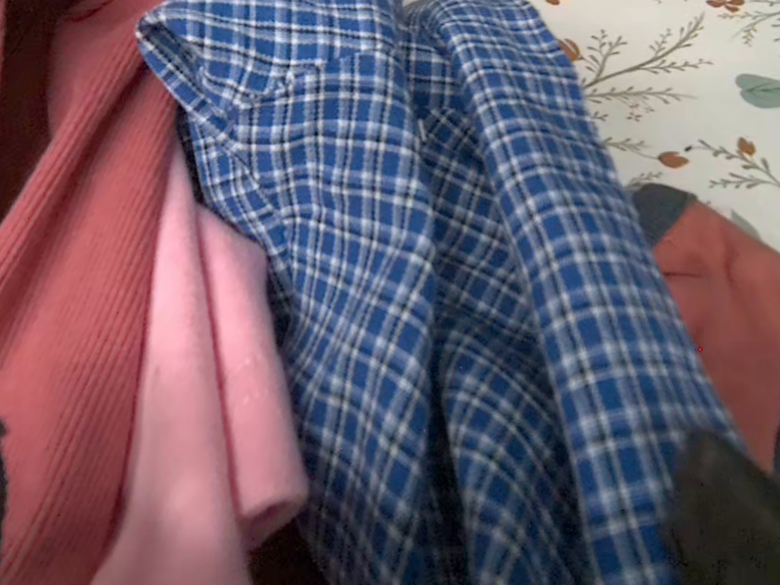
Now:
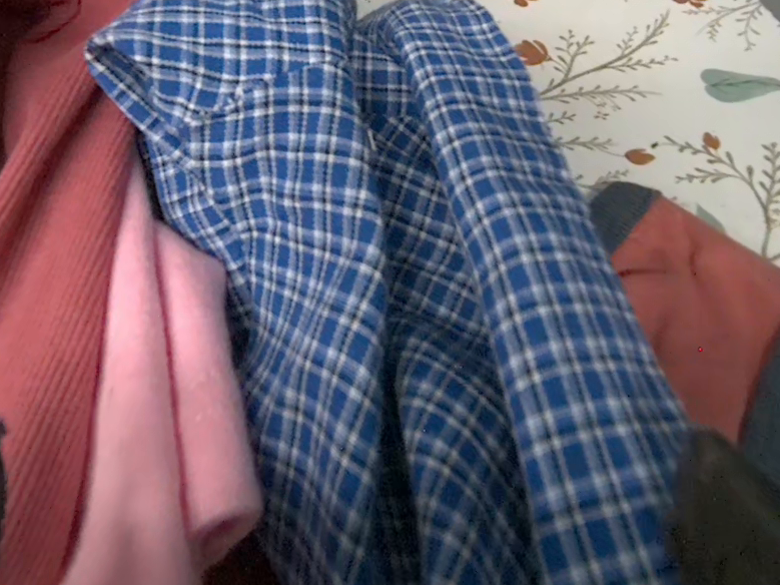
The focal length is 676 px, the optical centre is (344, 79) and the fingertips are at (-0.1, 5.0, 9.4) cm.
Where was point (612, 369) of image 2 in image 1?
[664, 374]
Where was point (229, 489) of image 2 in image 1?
[278, 473]
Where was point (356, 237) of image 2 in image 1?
[406, 227]
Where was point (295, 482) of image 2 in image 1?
[339, 470]
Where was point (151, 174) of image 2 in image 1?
[192, 157]
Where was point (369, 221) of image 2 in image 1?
[420, 212]
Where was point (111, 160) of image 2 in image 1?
[155, 140]
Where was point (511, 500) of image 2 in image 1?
[556, 499]
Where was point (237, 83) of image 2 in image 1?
[288, 67]
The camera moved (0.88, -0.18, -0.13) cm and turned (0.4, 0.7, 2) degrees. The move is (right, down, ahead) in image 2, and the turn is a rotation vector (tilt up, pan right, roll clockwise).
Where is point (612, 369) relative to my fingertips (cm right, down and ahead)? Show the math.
Same point in image 1: (664, 374)
Lens distortion: small
Without the rotation = (664, 374) rotated by (-0.4, -0.7, -2) degrees = (665, 367)
Parallax in x = 665 - 612 = 53 px
Pixels from centre = 665 - 344 = 321 px
Depth = (focal length · move right - pixels from centre · move ahead) / parallax = (676 · 0.88 - 321 · (-0.13)) / 53 = (594.88 - (-41.73)) / 53 = 636.61 / 53 = 12.0 cm
Right of the camera ≈ 4.8 cm
Down from the camera ≈ 4.8 cm
From the fingertips = (right, down, depth) - fingertips = (4.8, 4.8, 12.0) - (-0.1, 5.0, 9.4) = (4.9, -0.2, 2.6) cm
Between the fingers? no
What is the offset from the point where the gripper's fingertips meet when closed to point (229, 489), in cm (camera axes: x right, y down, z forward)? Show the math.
Same point in image 1: (278, 473)
Lens distortion: small
Without the rotation = (278, 473) rotated by (-0.4, -0.7, -2) degrees = (283, 482)
Parallax in x = 283 - 229 = 54 px
Pixels from centre = 283 - 344 = -61 px
Depth = (focal length · move right - pixels from centre · move ahead) / parallax = (676 · 0.88 - (-61) · (-0.13)) / 54 = (594.88 - 7.93) / 54 = 586.95 / 54 = 10.9 cm
Right of the camera ≈ -1.8 cm
Down from the camera ≈ 6.2 cm
From the fingertips = (right, down, depth) - fingertips = (-1.8, 6.2, 10.9) - (-0.1, 5.0, 9.4) = (-1.7, 1.2, 1.5) cm
Between the fingers? maybe
